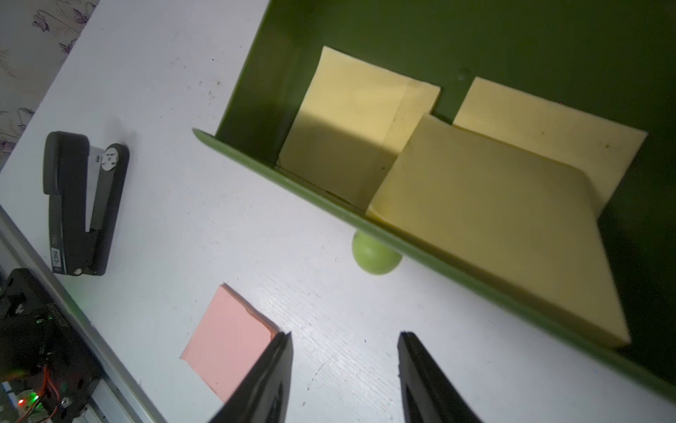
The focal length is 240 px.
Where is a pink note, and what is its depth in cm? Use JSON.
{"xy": [226, 336], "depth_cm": 22.9}
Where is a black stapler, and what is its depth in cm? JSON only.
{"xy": [80, 204], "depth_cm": 26.4}
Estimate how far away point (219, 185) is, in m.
0.26
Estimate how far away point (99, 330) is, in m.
0.27
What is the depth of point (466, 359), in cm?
17.9
